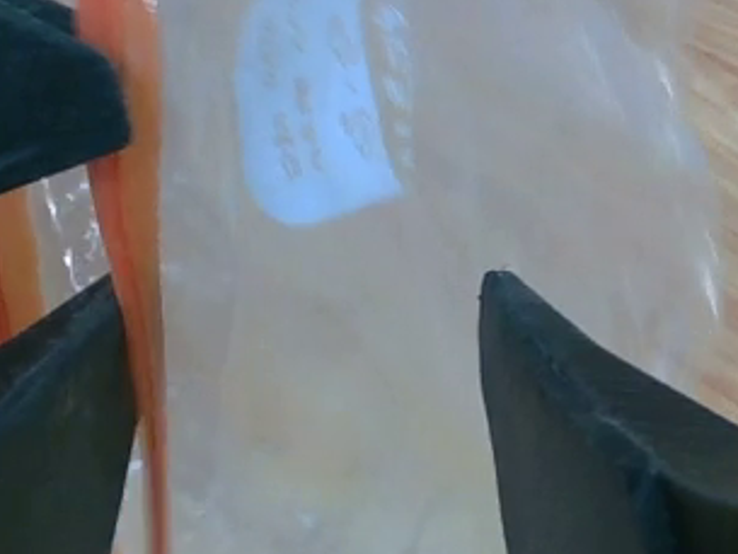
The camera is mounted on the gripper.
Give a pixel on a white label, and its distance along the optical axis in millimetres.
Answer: (325, 83), 340 mm
